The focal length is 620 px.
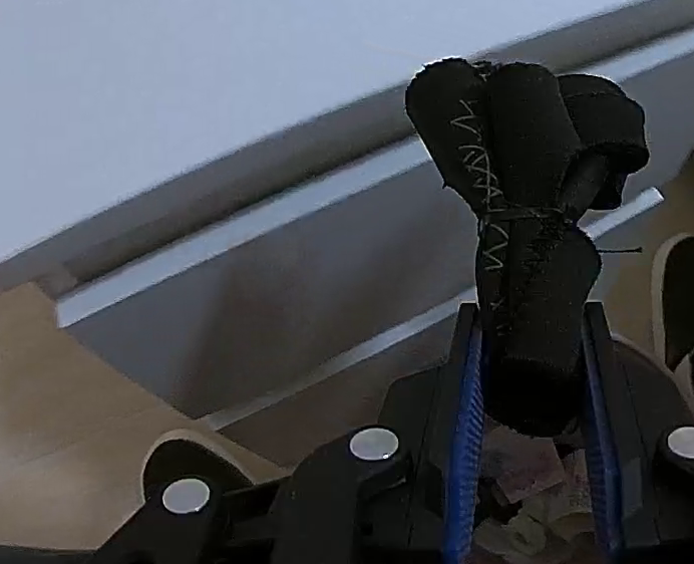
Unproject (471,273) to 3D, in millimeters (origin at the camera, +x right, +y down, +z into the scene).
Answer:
(70, -5, 342)

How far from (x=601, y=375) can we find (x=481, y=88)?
6.2 centimetres

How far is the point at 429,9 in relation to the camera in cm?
18.7

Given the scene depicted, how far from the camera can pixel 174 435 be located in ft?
2.01

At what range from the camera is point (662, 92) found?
0.25 meters

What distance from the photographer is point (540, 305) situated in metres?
0.10

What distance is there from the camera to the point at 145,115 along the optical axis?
0.595 ft

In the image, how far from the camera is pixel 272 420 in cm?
39.8

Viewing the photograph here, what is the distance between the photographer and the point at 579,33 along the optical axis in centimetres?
19.0

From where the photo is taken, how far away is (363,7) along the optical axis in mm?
191

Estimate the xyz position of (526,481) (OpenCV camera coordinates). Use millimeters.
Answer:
(154, 189, 537)

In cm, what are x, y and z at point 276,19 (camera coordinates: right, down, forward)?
(-2.7, -8.5, 19.2)

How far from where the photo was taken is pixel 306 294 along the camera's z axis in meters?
0.27

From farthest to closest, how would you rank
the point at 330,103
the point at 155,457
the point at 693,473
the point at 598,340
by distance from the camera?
the point at 155,457 > the point at 330,103 > the point at 598,340 > the point at 693,473

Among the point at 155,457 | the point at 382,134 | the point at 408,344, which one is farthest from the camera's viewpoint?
the point at 155,457

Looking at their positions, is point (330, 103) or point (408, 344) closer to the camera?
point (330, 103)

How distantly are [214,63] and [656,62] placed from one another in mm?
182

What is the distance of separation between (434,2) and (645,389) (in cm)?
15.2

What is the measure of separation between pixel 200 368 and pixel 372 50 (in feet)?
0.57

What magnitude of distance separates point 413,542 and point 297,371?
282 mm

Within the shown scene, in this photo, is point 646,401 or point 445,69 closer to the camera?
point 646,401

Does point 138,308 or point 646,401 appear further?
point 138,308

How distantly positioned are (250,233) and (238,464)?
442mm
